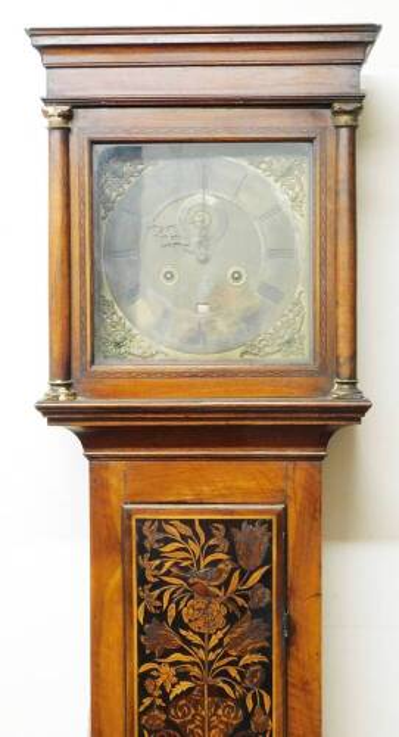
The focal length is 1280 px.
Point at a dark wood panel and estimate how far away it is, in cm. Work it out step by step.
Location: (198, 83)
Opposite edges: (47, 83), (357, 80)
Size in the image = √((357 − 47)² + (83 − 80)²) = 310 px
Physical size ≈ 39.6 cm
Distance = focal length × physical size / size in the image = 1280 × 39.6 / 310 = 163.5 cm
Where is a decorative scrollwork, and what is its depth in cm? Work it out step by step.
Location: (281, 335)
Opposite edges: (242, 357), (304, 313)
Size in the image = √((304 − 242)² + (357 − 313)²) = 76 px
Physical size ≈ 9.9 cm
Distance = focal length × physical size / size in the image = 1280 × 9.9 / 76 = 166.7 cm
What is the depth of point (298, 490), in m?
1.685
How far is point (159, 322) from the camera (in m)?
1.677
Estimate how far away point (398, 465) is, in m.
1.827
